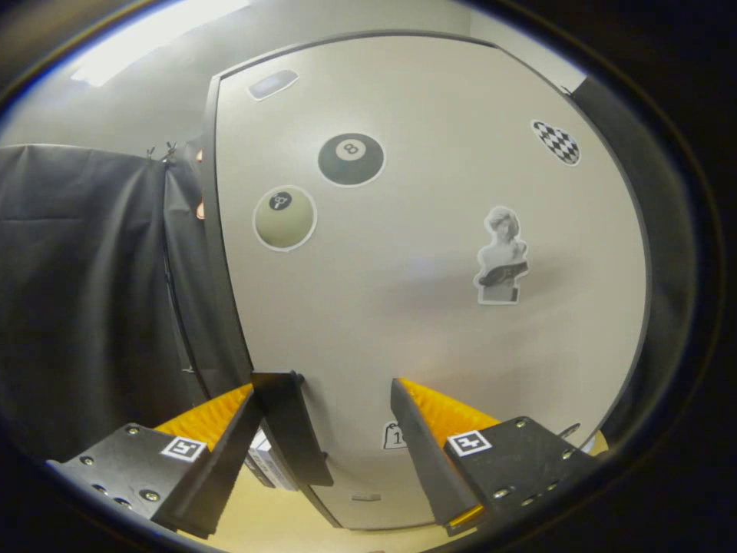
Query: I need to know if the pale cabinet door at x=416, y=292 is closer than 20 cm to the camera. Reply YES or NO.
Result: YES
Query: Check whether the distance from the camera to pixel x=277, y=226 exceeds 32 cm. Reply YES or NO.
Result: NO
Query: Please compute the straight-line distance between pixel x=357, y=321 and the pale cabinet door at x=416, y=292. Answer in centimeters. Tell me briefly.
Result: Around 3.8 cm.
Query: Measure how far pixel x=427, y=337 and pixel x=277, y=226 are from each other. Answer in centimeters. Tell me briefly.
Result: About 11.4 cm, straight-line.
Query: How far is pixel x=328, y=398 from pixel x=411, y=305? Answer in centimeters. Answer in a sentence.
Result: My estimate is 8.6 cm.
